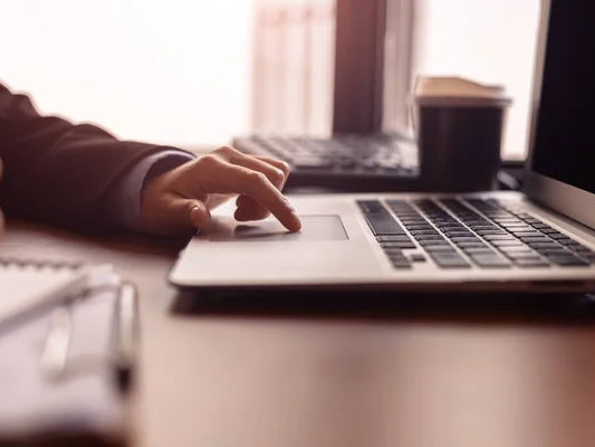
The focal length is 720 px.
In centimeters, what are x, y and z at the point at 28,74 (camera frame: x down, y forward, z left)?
(-37, 181, 67)

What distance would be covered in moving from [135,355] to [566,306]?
0.31 m

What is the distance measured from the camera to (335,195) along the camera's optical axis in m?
0.86

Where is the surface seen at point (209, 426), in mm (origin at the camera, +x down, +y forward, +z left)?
(87, 311, 38)

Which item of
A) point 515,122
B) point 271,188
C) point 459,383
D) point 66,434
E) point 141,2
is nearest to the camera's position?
point 66,434

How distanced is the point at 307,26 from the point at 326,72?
0.51ft

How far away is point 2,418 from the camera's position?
27cm

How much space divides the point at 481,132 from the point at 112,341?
0.68 m

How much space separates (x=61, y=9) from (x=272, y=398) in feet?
5.49

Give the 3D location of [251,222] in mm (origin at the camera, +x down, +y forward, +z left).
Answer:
(-1, 676, 43)

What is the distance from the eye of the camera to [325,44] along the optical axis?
175cm

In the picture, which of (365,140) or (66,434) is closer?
(66,434)

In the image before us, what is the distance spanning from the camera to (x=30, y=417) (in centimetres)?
27

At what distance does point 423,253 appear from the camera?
54 cm

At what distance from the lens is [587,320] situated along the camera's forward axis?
1.55ft

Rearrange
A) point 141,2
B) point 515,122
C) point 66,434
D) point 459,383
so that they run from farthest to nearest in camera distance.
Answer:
point 141,2, point 515,122, point 459,383, point 66,434

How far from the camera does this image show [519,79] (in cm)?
143

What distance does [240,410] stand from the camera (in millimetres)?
327

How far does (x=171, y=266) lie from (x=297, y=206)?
0.21 metres

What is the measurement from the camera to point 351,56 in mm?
1521

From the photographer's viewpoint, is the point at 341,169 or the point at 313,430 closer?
the point at 313,430

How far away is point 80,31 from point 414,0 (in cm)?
82

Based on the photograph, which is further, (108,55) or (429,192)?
(108,55)
